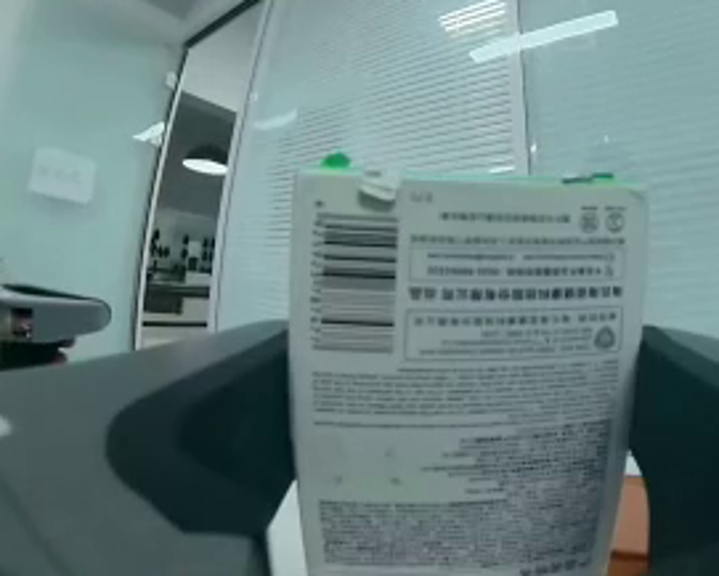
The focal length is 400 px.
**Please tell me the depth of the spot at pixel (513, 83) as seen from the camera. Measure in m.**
0.707m

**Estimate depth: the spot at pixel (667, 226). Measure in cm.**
54.3cm

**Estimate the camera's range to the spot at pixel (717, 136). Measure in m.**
0.460m

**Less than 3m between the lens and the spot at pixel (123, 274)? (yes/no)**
yes

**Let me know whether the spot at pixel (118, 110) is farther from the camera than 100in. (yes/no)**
no

